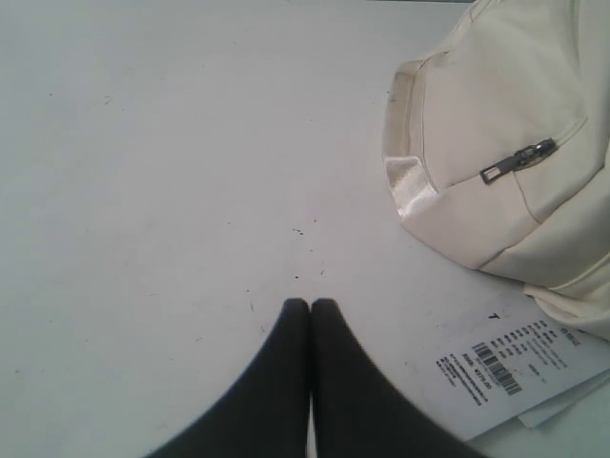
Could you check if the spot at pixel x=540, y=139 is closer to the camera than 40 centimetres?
Yes.
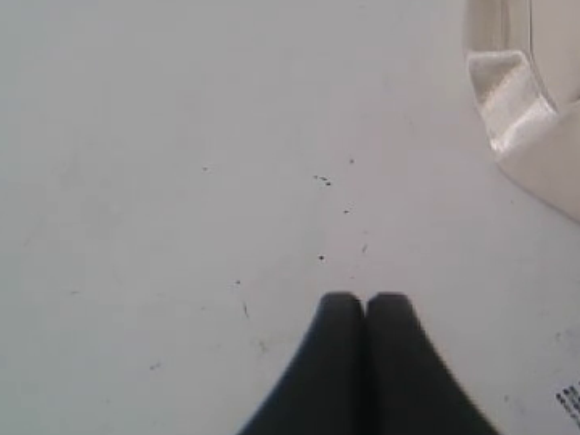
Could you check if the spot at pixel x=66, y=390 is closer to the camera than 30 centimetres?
Yes.
